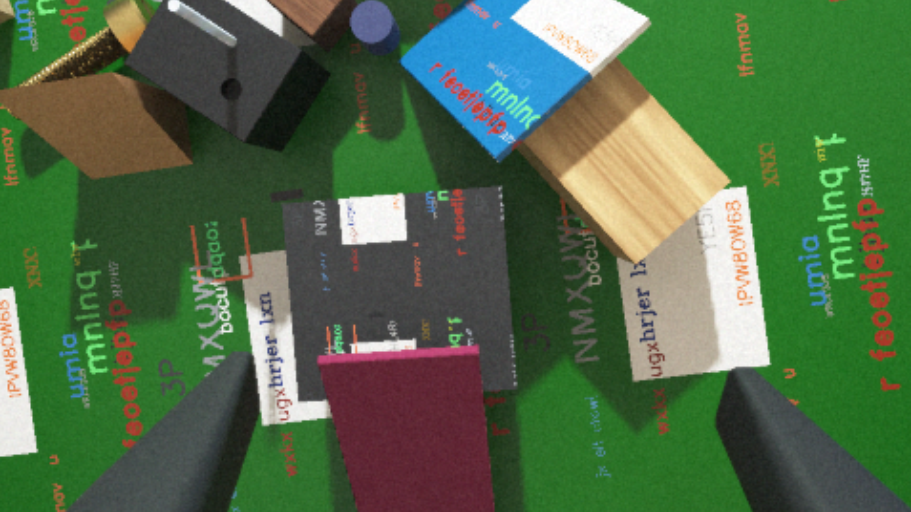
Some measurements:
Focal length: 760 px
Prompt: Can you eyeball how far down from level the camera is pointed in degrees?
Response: Approximately 85 degrees

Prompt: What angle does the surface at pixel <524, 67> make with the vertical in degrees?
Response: Approximately 44 degrees

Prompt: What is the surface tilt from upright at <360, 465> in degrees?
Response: Approximately 56 degrees

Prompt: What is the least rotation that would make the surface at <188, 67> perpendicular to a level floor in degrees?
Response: Approximately 90 degrees

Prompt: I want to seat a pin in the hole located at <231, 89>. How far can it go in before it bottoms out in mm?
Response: Approximately 7 millimeters

